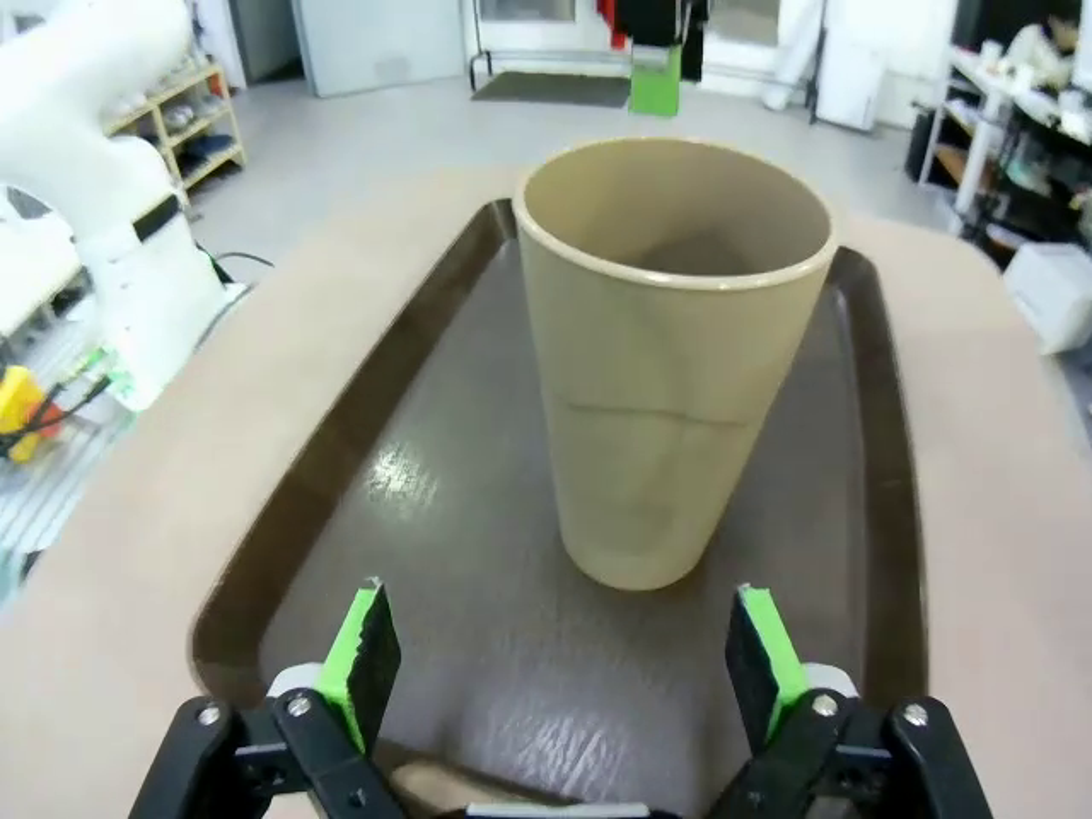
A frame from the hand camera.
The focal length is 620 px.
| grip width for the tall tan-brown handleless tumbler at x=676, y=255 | 2.9 in. |
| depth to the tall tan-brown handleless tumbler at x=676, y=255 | 7.9 in. |
